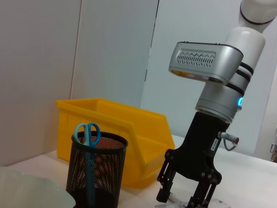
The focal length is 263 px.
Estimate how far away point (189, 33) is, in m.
0.87
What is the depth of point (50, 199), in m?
0.32
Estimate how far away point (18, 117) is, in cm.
48.6
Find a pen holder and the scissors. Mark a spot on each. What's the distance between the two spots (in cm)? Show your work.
Pen holder: pixel (96, 171), depth ≈ 35.7 cm
Scissors: pixel (87, 135), depth ≈ 39.0 cm
Gap in the image plane ≈ 4.8 cm
Depth gap = 39.0 − 35.7 = 3.3 cm
Distance = √(gap in the image plane² + depth gap²) = √(4.8² + 3.3²) = 5.8 cm
